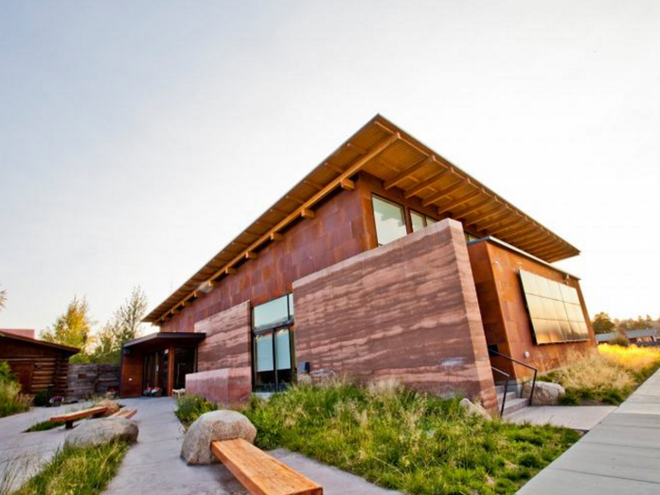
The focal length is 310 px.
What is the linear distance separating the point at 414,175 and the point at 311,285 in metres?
5.08

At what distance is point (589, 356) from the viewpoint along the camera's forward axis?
11.6 metres

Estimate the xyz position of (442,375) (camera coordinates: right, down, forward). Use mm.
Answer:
(2440, 2777, 6789)

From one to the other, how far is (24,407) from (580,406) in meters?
21.8

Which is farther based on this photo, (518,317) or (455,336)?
(518,317)

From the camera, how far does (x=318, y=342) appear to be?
10258 millimetres

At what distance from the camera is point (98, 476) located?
4.01 metres

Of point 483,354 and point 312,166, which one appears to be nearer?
point 483,354

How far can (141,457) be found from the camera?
5.33 meters

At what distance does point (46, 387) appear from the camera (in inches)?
769

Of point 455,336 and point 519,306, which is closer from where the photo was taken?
point 455,336

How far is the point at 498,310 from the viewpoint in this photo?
886cm

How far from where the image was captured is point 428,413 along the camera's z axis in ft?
19.5

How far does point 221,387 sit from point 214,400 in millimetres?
855

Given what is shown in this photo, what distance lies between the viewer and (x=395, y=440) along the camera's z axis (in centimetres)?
434

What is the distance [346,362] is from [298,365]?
2440 mm

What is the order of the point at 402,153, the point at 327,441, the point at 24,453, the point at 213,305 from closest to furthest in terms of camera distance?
the point at 327,441
the point at 24,453
the point at 402,153
the point at 213,305

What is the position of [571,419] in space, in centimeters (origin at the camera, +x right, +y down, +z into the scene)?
(444, 315, 575)

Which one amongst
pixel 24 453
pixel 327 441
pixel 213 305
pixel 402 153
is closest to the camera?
pixel 327 441

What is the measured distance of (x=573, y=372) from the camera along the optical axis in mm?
8391

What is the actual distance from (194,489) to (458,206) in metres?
12.0

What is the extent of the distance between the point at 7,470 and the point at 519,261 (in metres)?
12.9

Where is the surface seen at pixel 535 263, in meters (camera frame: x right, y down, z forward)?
(7.70, 0.60, 11.77)
